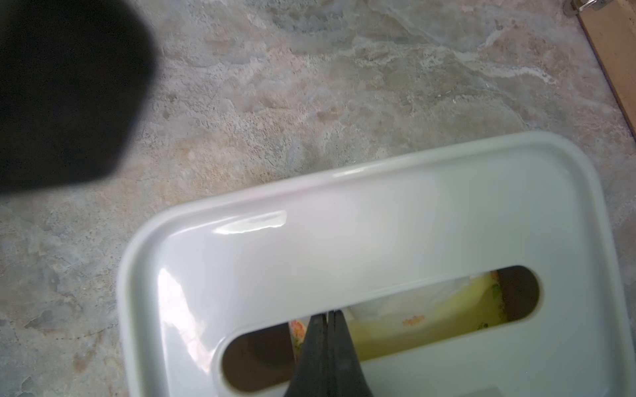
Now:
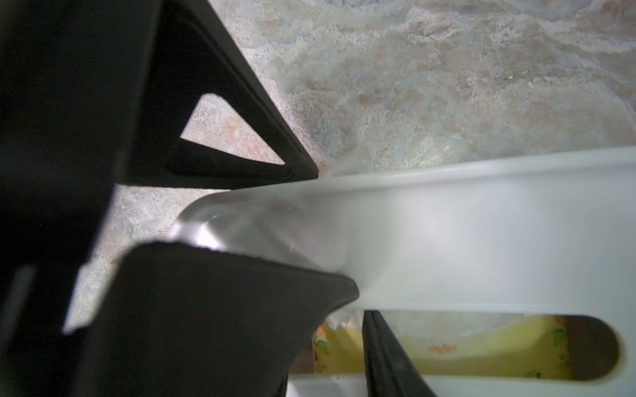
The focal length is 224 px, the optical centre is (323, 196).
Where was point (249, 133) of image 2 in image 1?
[206, 154]
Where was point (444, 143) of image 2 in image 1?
[395, 152]
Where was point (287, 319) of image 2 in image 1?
moved
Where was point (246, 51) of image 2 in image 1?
[197, 70]
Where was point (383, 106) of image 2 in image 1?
[340, 121]
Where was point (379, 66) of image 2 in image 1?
[332, 86]
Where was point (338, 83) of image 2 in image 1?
[296, 102]
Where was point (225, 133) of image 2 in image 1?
[178, 156]
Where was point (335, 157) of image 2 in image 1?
[299, 172]
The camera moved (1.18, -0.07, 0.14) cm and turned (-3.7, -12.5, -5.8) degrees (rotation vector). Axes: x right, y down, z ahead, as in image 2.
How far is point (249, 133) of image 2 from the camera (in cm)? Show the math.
In image 1: (206, 154)
Lens distortion: small
With the camera's turn undone = (206, 154) rotated by (3.7, 12.5, 5.8) degrees = (266, 134)
Disparity in x = 266 − 249 = 17 px
Pixels from centre = 266 − 323 = -57 px
Depth = (focal length × move right − pixels from centre × move ahead) ÷ disparity = (224 × 1.18 − (-57) × 0.14) ÷ 17 = (264.32 − (-7.98)) ÷ 17 = 272.3 ÷ 17 = 16.0 cm
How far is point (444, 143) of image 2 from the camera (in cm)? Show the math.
In image 1: (395, 152)
Lens distortion: small
With the camera's turn undone = (395, 152) rotated by (3.7, 12.5, 5.8) degrees = (461, 142)
Disparity in x = 461 − 444 = 17 px
Pixels from centre = 461 − 323 = 138 px
Depth = (focal length × move right − pixels from centre × move ahead) ÷ disparity = (224 × 1.18 − 138 × 0.14) ÷ 17 = (264.32 − 19.32) ÷ 17 = 245 ÷ 17 = 14.4 cm
